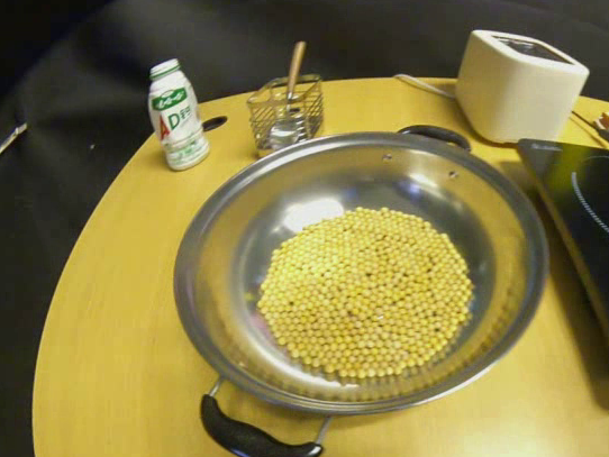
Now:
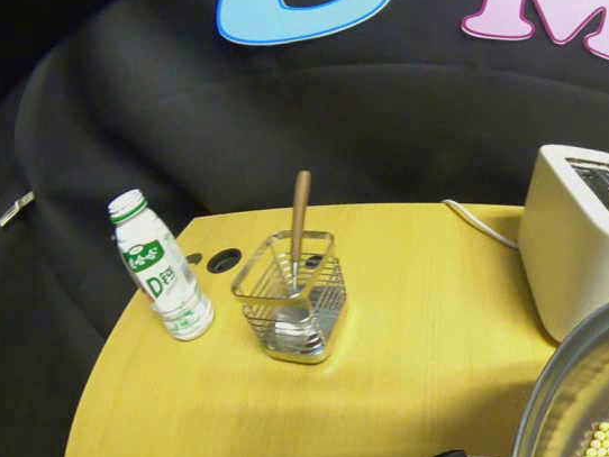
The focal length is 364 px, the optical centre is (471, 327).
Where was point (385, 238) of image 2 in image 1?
[348, 99]
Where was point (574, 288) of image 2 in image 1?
[494, 101]
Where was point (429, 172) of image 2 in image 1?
[381, 61]
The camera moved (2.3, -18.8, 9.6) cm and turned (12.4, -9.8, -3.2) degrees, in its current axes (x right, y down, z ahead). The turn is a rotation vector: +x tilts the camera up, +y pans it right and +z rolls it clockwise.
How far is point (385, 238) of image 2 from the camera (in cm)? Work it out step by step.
In image 1: (348, 99)
Lens distortion: too large to triangulate
Estimated depth ≈ 47.6 cm
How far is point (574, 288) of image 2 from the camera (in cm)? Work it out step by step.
In image 1: (494, 101)
Lens distortion: too large to triangulate
Estimated depth ≈ 30.6 cm
